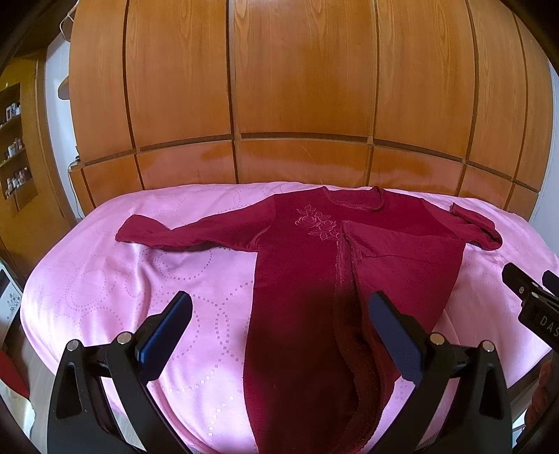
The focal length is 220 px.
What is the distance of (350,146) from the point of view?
553 mm

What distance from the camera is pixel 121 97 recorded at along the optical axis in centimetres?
45.2

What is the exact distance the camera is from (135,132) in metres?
0.547

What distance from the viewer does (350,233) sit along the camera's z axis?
1.096 ft

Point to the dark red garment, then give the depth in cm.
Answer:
(314,279), 29.2 cm

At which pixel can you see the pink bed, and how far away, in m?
(104, 279), 0.291 m

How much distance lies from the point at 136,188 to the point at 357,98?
810 millimetres

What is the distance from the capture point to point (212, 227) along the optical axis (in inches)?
13.82

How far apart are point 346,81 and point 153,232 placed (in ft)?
1.897

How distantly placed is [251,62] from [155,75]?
0.290 m

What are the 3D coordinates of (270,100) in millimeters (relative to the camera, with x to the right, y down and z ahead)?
(-20, -339, 492)

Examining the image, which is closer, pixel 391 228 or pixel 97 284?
pixel 97 284

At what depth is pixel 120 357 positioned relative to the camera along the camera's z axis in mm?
51

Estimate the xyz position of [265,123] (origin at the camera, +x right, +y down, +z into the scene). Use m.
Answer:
(-0.038, -0.291, 0.536)

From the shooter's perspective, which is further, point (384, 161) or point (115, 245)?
point (384, 161)

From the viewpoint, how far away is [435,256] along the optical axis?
28.1 cm

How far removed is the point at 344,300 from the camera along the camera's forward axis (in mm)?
246

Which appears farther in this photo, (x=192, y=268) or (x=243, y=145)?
(x=243, y=145)

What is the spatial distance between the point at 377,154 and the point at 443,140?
243mm
